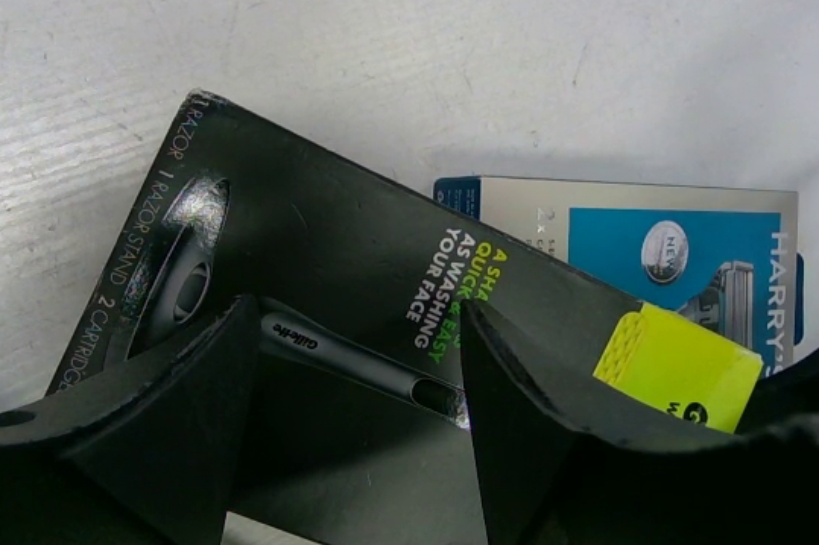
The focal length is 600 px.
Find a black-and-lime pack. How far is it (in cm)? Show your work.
Position in the image: (359, 269)
Edges: (324, 543), (478, 222)
Apparent size = sqrt((478 - 324)^2 + (543 - 222)^2) = 356 px
Real size ≈ 9.4 cm
Distance = focal length * real size / apparent size = 600 * 9.4 / 356 = 15.8 cm
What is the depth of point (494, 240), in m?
0.162
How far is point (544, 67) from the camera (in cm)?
26.6
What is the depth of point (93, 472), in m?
0.064
